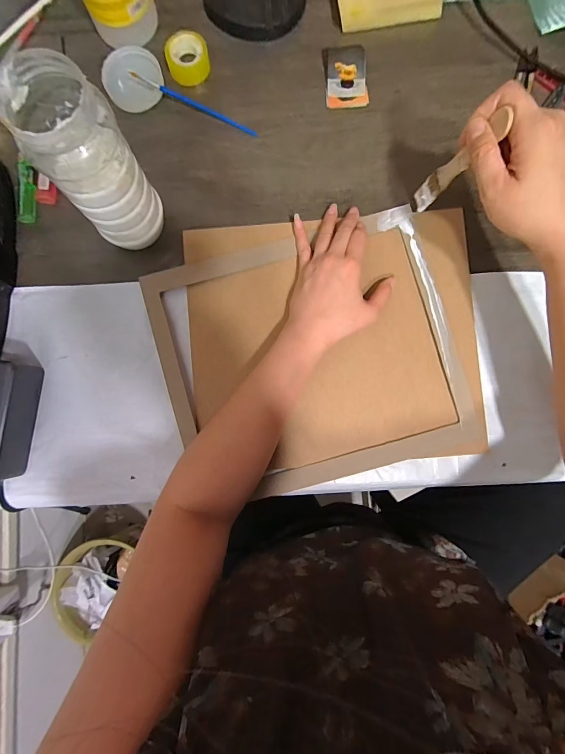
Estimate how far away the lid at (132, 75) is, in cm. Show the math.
Opposite edges: (132, 46), (132, 113)
Real span ≈ 8.3 cm
Span in pixels = 113 − 46 = 67 px
Focal length ≈ 340 px
Distance = focal length × real span ÷ span in pixels = 340 × 8.3 ÷ 67 = 42.1 cm
